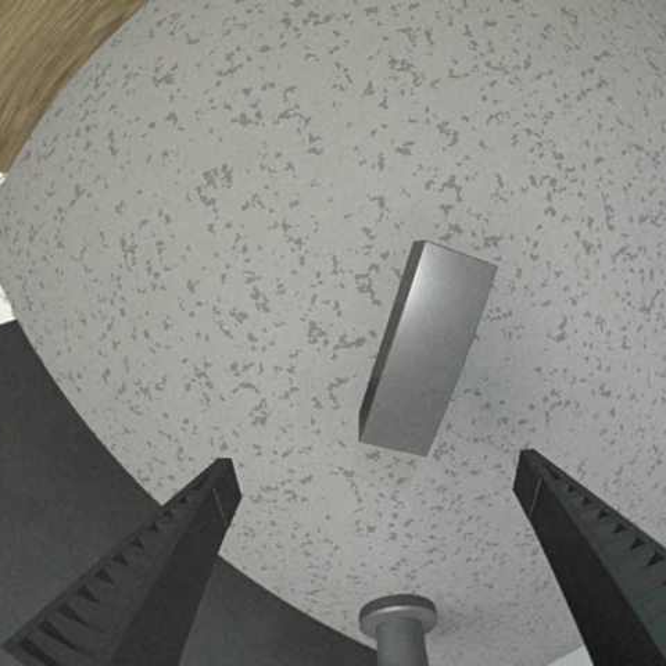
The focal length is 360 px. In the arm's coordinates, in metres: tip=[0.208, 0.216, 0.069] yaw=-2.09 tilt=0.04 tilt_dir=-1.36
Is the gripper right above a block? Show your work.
Block: at (423, 347)
Where the gripper would land: (367, 349)
Offset right in the image ~ 0.032 m
Offset up in the image ~ 0.013 m
Image right, in the arm's axes = (cos(yaw), sin(yaw)) = (cos(-2.09), sin(-2.09)) = (-0.496, -0.868)
Image up, in the arm's axes = (-sin(yaw), cos(yaw)) = (0.868, -0.496)
Move = offset right * image right + offset up * image up = 0.032 * (-0.496, -0.868) + 0.013 * (0.868, -0.496) = (-0.005, -0.034) m
Goal = tip + move = (0.208, 0.216) + (-0.005, -0.034) = (0.203, 0.182) m
Distance to move = sqrt((-0.005)**2 + (-0.034)**2) = 0.034 m
Lined up (within 0.02 m)? 0.034 >= 0.02, so no
